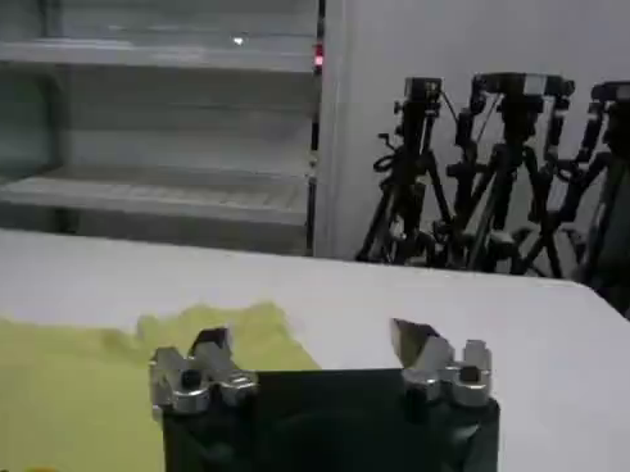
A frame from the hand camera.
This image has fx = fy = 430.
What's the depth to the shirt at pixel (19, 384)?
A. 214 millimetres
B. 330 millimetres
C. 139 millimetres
B
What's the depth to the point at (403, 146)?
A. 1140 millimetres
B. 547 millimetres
A
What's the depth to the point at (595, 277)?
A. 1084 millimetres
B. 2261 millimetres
A
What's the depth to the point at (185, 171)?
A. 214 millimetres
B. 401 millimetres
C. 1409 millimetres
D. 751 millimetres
C
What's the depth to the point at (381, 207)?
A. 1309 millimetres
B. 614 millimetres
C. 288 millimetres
A
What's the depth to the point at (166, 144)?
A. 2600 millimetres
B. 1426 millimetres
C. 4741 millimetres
B
